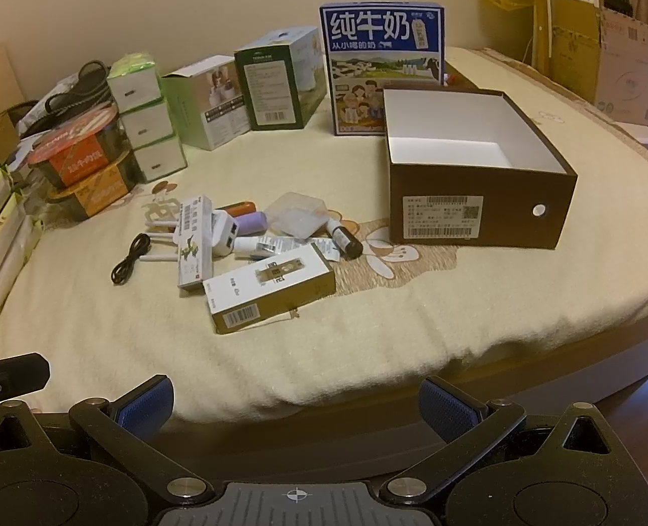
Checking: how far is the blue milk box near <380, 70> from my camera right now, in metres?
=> Its depth is about 0.651 metres.
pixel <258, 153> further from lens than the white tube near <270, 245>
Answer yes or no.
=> Yes
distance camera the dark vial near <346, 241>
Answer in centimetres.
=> Roughly 47.5 centimetres from the viewpoint.
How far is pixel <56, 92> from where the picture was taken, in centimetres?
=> About 96.1 centimetres from the camera.
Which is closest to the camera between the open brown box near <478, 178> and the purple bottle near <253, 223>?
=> Going with the open brown box.
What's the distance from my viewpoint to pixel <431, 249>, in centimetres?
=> Approximately 48.1 centimetres.
